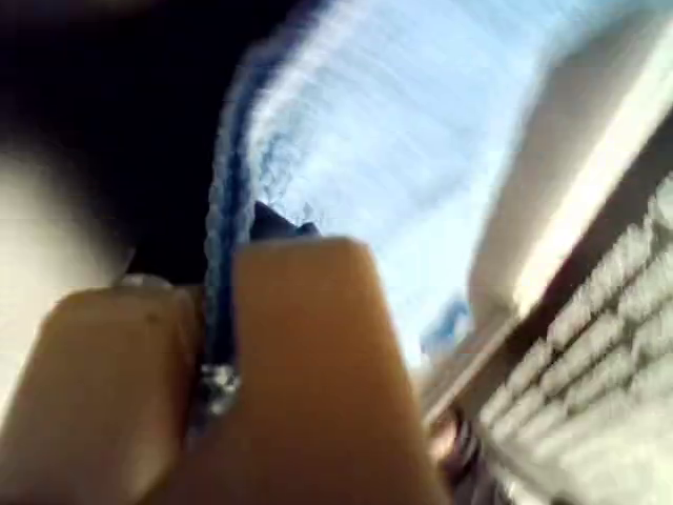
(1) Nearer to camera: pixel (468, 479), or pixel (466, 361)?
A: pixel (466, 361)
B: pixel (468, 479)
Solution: A: pixel (466, 361)
